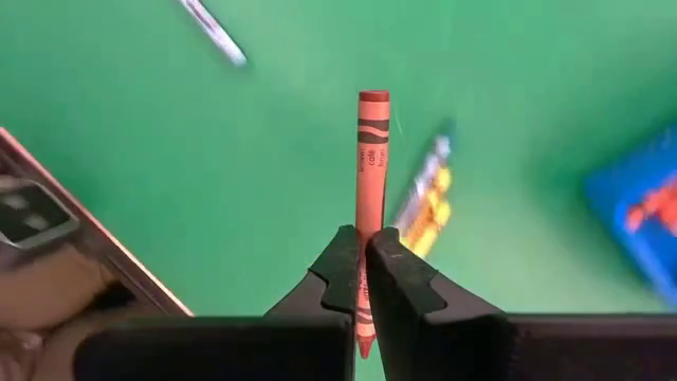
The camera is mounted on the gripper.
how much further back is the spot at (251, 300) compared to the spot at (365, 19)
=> 4.8 cm
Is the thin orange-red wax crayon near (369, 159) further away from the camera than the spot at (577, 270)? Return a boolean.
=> false
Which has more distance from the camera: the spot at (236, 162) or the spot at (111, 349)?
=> the spot at (236, 162)
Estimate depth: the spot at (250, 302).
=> 24.2 cm
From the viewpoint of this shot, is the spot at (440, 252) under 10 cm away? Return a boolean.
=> false
